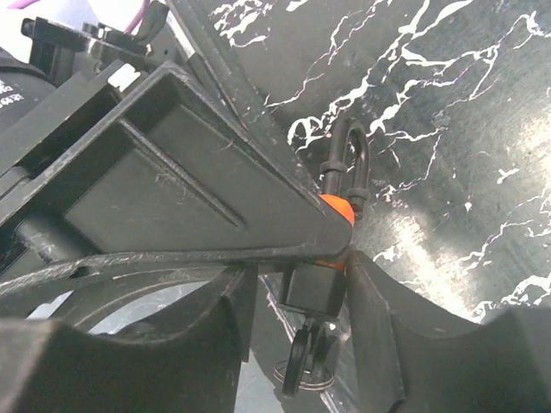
Distance to pixel (343, 21) exceeds distance to pixel (96, 298) by how much, in cm?
Answer:
15.8 centimeters
What distance separates pixel (293, 83) from the camera, in cm?
Answer:
34.7 centimeters
In this picture, how far from the camera is pixel (269, 165), in cm?
Answer:
12.3 centimeters
Report the depth value at pixel (487, 161). (in cm)
Answer:
26.5 centimeters
Tell me how far into the scene pixel (518, 107) sits, measured from the camera. (in cm)
Answer:
25.3 centimeters
